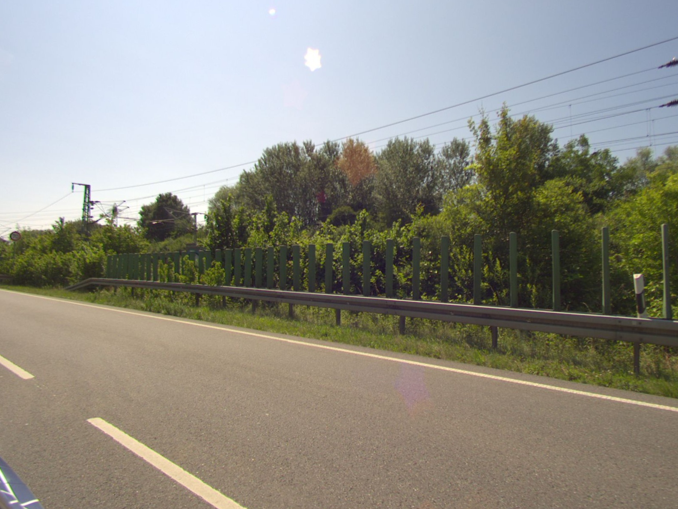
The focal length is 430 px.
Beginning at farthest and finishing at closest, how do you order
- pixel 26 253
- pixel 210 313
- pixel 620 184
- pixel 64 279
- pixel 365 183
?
1. pixel 365 183
2. pixel 620 184
3. pixel 26 253
4. pixel 64 279
5. pixel 210 313

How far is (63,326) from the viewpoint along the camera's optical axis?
10064 millimetres

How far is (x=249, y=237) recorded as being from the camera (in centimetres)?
1908

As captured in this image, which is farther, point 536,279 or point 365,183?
point 365,183

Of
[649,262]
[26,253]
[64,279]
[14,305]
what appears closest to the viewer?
[649,262]

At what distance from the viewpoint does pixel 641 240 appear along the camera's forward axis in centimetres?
920

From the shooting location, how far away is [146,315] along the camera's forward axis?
40.3 ft

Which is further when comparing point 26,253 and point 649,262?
point 26,253

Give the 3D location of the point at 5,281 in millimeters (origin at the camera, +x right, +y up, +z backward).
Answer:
(-22600, -1792, -28635)

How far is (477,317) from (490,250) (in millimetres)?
4023

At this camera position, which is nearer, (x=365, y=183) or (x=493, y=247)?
(x=493, y=247)

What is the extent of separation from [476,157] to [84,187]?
45942 mm

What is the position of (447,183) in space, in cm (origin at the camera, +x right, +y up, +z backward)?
(1345, 856, -5286)

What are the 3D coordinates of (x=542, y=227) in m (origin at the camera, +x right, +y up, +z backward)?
(4.76, 0.62, -10.05)

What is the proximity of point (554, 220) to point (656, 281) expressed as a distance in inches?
112

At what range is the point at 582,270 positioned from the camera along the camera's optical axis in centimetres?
976

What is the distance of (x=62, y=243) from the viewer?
2995 centimetres

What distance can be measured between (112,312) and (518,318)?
1153 cm

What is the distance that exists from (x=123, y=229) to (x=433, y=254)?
73.0 feet

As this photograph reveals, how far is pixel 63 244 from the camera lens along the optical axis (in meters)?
29.9

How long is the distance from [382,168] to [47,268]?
3716 cm

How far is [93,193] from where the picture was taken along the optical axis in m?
40.4

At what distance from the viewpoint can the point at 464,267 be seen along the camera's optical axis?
1085cm
